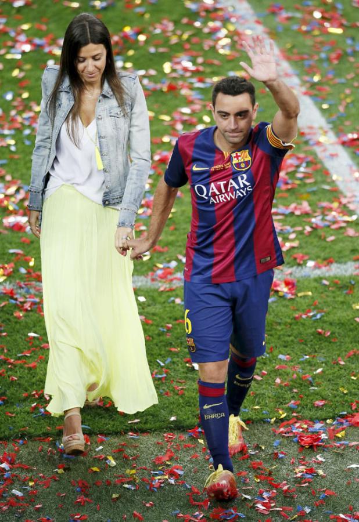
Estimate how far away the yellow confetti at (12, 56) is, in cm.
2275.0
